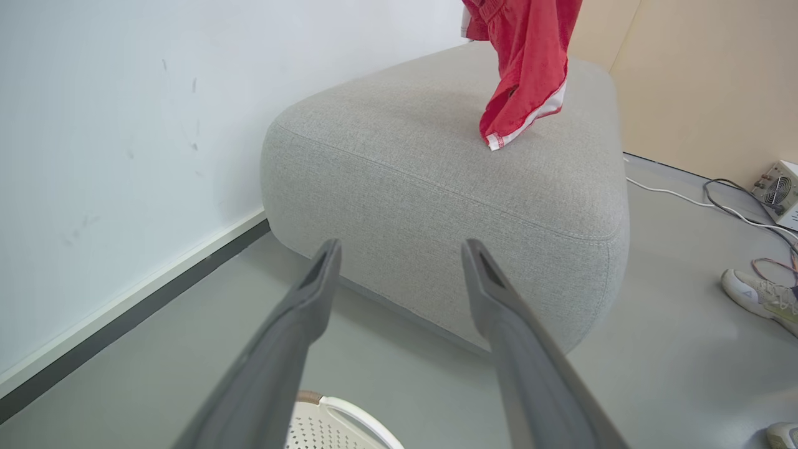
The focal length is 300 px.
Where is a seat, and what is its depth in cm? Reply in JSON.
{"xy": [436, 188], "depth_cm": 37.2}
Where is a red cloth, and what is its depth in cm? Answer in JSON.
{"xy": [530, 62], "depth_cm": 33.1}
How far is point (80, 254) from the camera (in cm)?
39.7
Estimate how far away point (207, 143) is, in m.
0.503
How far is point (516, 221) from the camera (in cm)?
34.7
